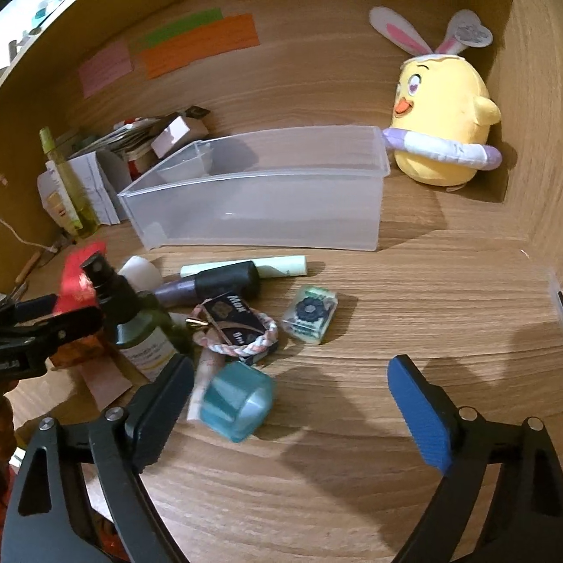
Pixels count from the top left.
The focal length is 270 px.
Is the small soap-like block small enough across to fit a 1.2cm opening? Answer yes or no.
No

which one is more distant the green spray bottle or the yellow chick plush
The yellow chick plush

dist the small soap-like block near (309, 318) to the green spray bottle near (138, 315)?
10.0cm

